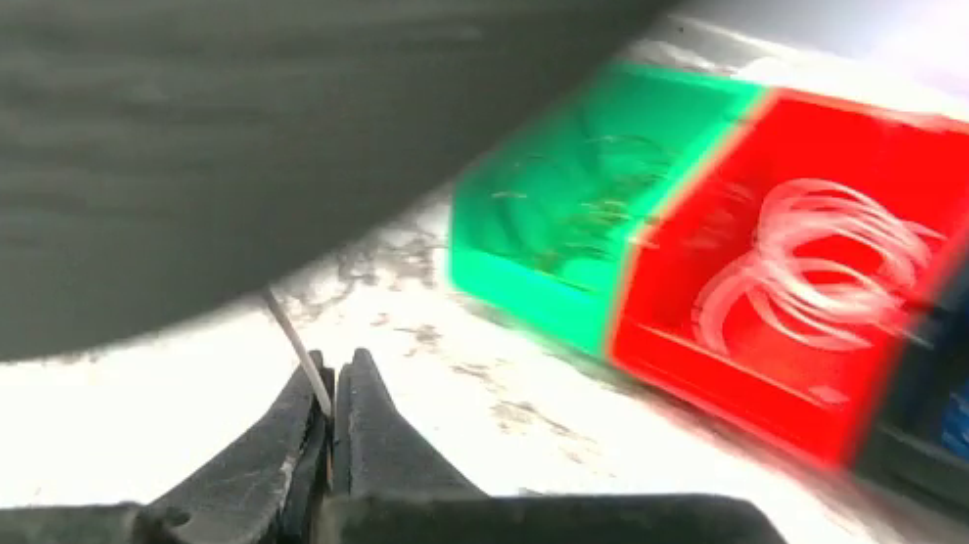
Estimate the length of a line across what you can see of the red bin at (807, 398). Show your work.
True span ≈ 12.5 cm
Opposite edges: (692, 183), (921, 315)
Span in the image = √((921 − 692)² + (315 − 183)²) = 264 px
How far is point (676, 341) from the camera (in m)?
0.376
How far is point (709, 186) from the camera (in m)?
0.403
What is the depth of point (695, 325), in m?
0.422
